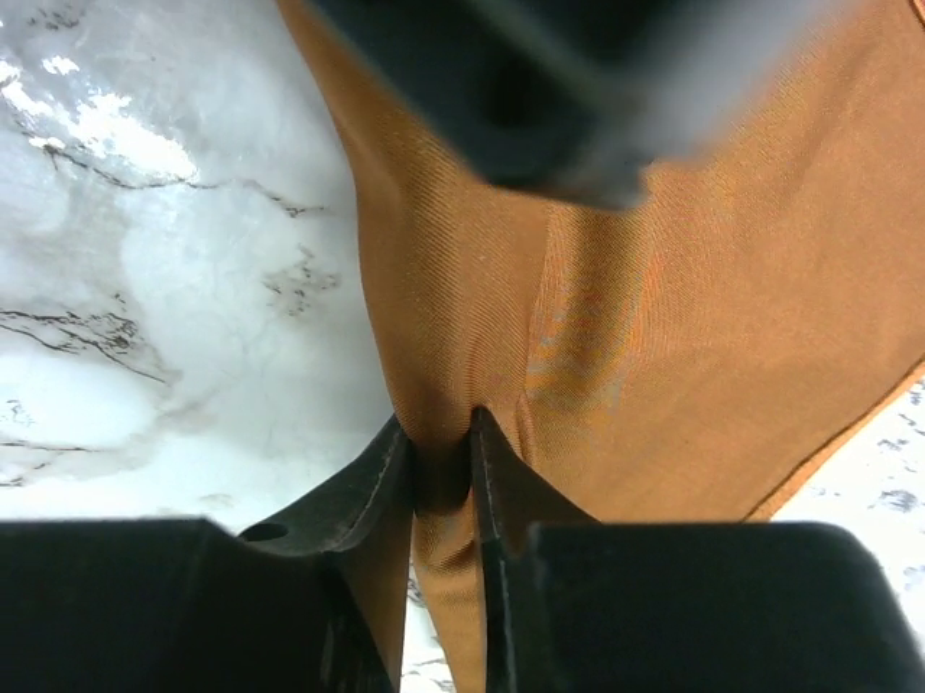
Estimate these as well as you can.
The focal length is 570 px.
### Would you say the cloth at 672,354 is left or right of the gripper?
right

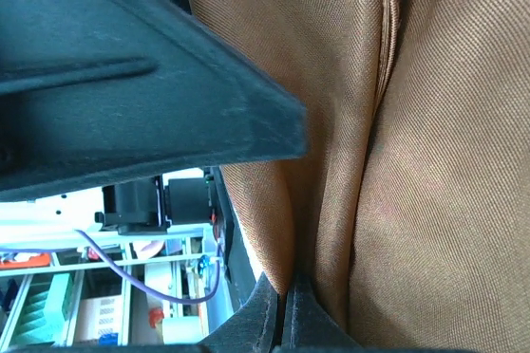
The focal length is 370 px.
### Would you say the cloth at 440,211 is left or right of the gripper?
right

